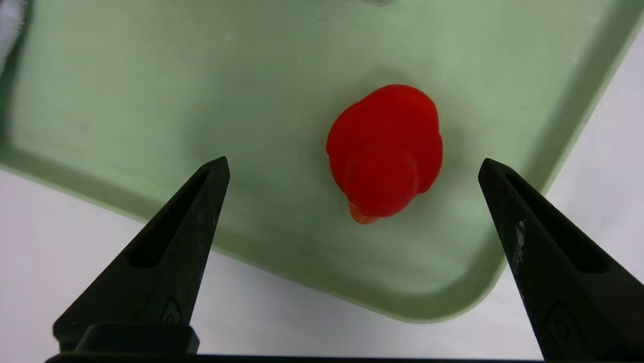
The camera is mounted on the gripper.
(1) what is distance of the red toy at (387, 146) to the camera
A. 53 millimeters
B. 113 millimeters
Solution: B.
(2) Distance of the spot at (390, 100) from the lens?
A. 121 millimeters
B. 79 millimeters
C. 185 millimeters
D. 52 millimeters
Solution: A.
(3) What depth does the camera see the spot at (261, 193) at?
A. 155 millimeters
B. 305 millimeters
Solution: A.
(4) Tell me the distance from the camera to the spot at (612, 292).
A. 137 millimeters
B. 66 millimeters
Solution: B.
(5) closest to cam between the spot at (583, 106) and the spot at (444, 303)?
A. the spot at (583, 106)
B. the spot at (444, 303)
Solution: A.
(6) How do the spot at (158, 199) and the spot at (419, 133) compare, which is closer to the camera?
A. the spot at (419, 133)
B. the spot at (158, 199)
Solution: A.
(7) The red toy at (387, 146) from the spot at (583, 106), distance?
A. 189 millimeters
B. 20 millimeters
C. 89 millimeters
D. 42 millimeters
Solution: C.
